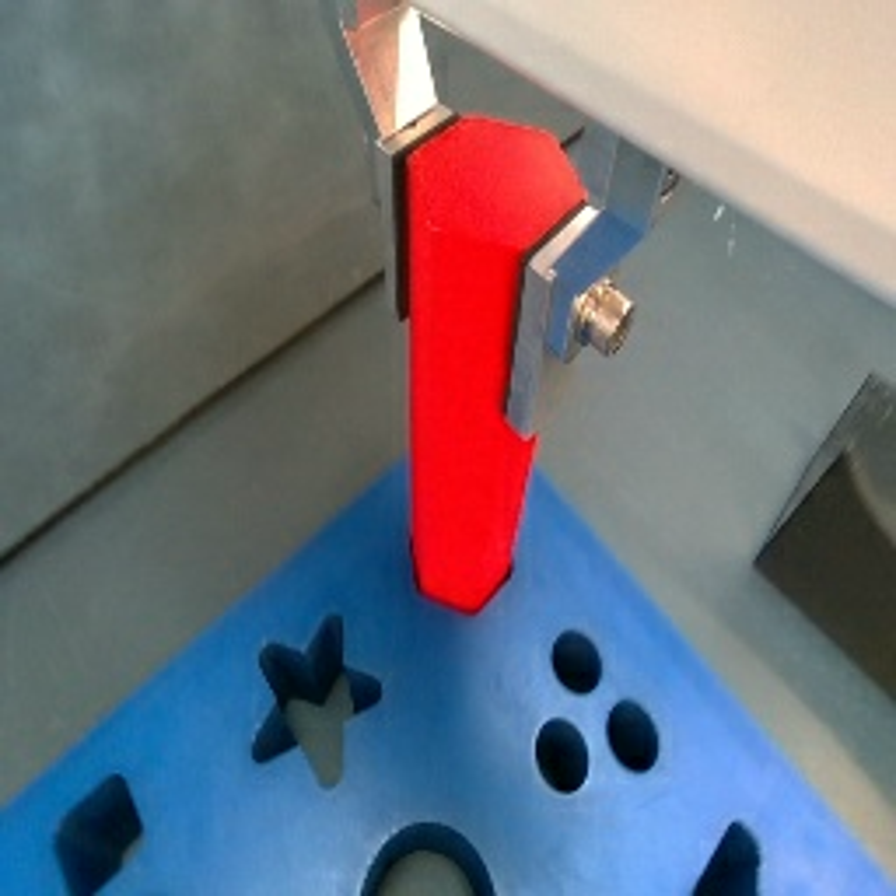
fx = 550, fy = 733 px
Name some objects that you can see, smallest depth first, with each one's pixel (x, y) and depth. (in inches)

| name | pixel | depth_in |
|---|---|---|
| blue shape sorting board | [561, 736] | 7.8 |
| dark gray metal block | [831, 551] | 9.6 |

